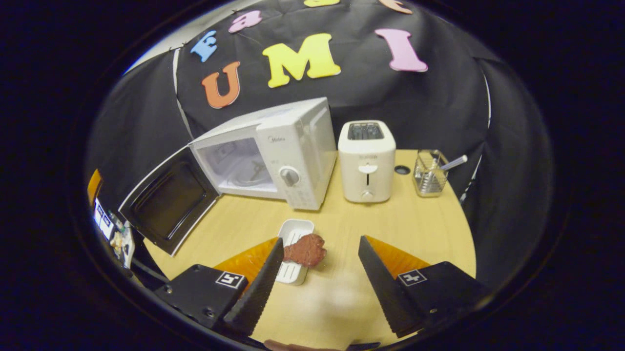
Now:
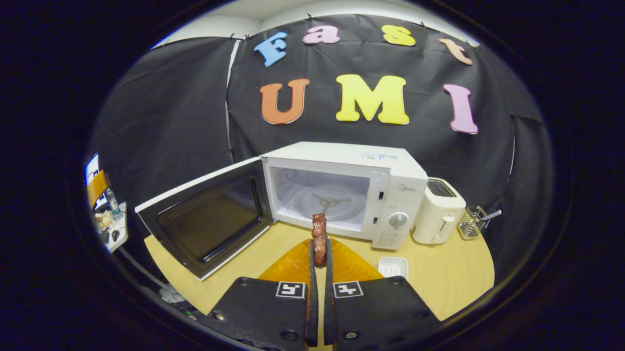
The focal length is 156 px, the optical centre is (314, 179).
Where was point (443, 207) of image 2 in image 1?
[354, 154]
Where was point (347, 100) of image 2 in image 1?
[275, 67]
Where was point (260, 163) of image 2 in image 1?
[188, 149]
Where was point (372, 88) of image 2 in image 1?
[296, 51]
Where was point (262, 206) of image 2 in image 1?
[203, 184]
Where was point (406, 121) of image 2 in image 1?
[337, 71]
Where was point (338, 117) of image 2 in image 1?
[270, 85]
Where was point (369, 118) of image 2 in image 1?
[298, 77]
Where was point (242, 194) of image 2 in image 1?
[184, 178]
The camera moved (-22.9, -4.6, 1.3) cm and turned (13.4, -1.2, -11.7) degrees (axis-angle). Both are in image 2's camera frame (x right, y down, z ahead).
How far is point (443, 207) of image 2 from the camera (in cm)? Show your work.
Match in image 1: (354, 154)
Lens distortion: too large to triangulate
Depth by eye ≈ 28.7 cm
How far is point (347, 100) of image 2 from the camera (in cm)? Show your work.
Match in image 1: (275, 67)
Lens distortion: too large to triangulate
Depth by eye ≈ 66.5 cm
